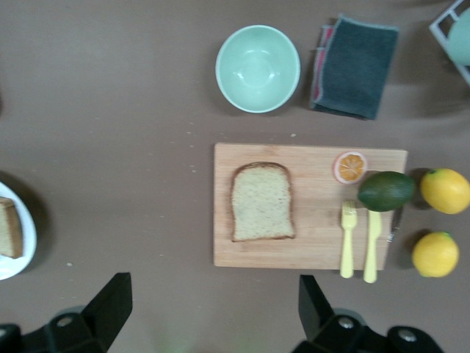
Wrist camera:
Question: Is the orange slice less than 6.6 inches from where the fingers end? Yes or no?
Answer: No.

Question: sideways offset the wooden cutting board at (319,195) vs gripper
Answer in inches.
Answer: Right 6.3 inches.

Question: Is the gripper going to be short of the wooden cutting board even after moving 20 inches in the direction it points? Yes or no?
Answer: No.

